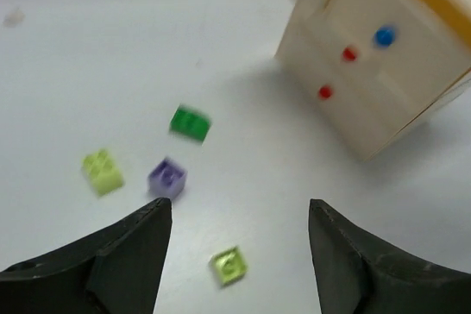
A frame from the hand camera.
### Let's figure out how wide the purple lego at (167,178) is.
0.039 m

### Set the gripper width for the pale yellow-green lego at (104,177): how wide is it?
0.032 m

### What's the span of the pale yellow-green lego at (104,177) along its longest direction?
0.048 m

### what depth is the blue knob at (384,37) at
0.321 m

